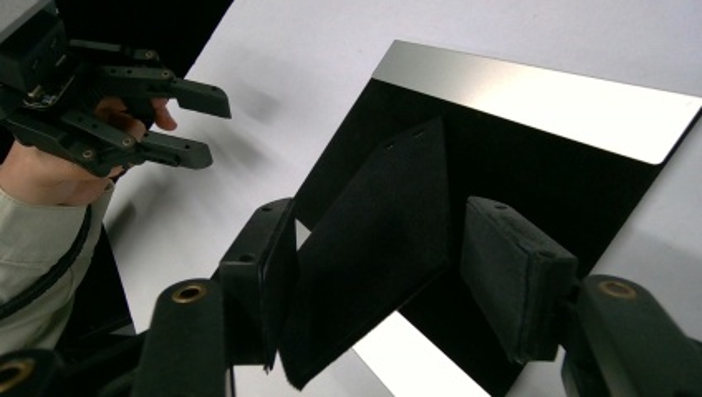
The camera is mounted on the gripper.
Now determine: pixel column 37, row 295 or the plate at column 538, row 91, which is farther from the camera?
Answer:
I think pixel column 37, row 295.
